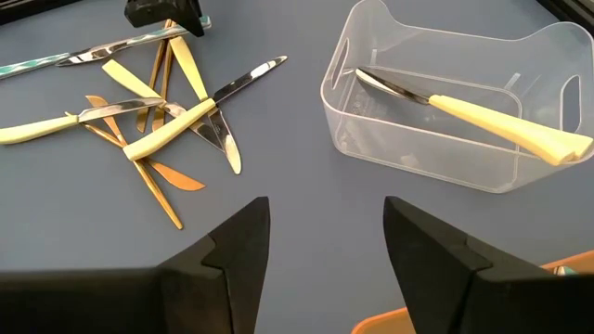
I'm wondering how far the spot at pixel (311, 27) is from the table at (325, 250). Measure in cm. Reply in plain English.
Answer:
28.5 centimeters or so.
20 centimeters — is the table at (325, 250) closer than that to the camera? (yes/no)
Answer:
no
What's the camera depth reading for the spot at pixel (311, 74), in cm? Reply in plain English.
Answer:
The spot at pixel (311, 74) sits about 35.7 centimeters away.
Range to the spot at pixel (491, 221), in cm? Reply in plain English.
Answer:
The spot at pixel (491, 221) sits about 26.2 centimeters away.
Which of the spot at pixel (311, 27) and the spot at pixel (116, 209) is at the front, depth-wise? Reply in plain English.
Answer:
That's the spot at pixel (116, 209).
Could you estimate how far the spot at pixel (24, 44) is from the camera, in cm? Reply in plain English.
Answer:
It's about 44.5 centimeters away.
